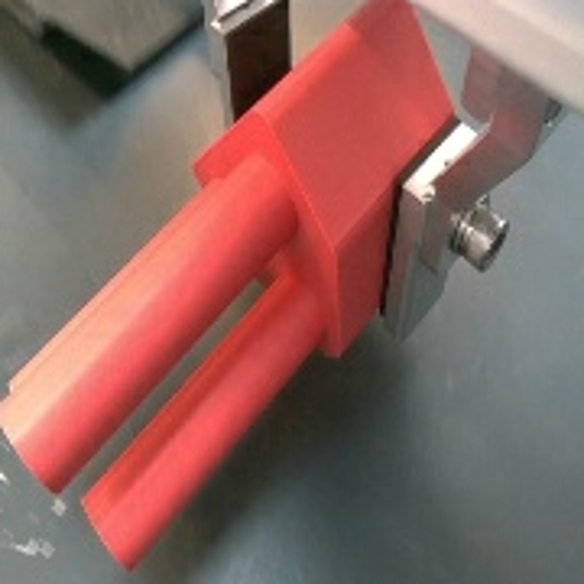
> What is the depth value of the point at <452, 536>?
0.128 m.
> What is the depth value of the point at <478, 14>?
0.073 m.
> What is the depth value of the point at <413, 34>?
0.127 m.
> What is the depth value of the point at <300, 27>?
0.235 m.
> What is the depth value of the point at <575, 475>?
0.133 m.
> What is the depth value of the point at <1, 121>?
0.216 m.
